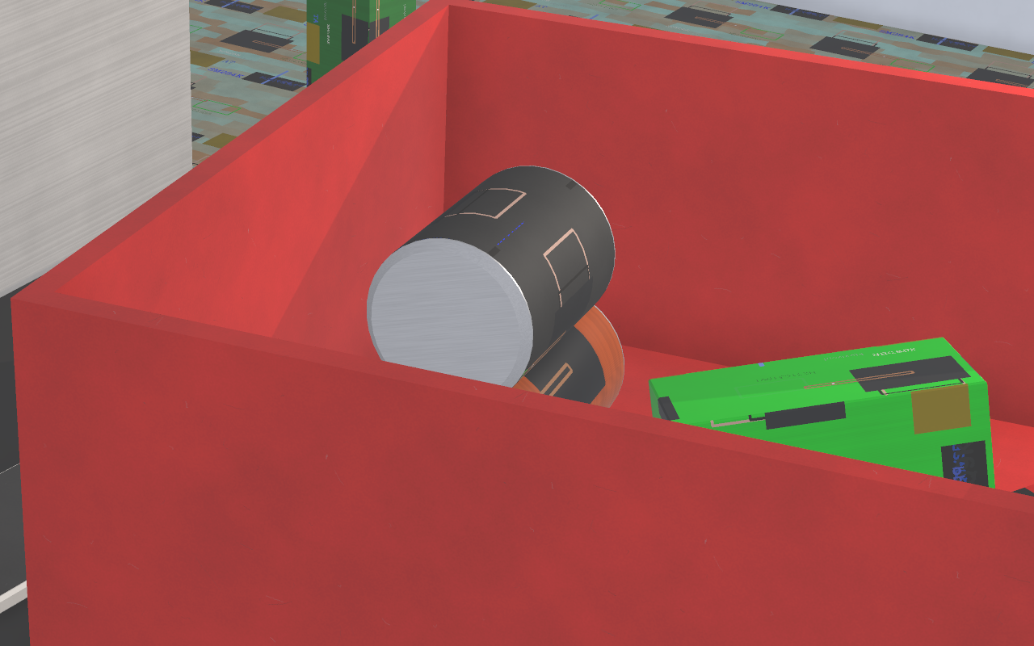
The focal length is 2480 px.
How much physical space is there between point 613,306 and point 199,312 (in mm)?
296

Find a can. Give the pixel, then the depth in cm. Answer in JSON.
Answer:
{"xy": [493, 278], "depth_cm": 99.7}

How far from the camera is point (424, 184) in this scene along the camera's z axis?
124.5 cm

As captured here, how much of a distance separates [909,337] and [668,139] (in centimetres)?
15.2

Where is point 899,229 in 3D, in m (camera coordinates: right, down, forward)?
(0.184, -0.045, 1.190)

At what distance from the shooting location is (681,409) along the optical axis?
1.040m

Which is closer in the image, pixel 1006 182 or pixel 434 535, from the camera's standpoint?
pixel 434 535

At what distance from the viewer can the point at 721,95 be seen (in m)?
1.196

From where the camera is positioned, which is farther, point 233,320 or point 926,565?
point 233,320

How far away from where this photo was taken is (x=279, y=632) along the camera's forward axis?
3.019ft

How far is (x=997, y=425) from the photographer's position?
3.954ft

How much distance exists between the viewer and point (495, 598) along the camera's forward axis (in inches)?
34.56

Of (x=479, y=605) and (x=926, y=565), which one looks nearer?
(x=926, y=565)

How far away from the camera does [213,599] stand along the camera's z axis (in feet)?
3.037

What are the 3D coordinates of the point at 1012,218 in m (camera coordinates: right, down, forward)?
(0.233, -0.049, 1.166)

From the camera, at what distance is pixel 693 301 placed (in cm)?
124.6

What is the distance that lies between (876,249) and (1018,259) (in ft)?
0.224

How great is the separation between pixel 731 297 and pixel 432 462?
40.1cm
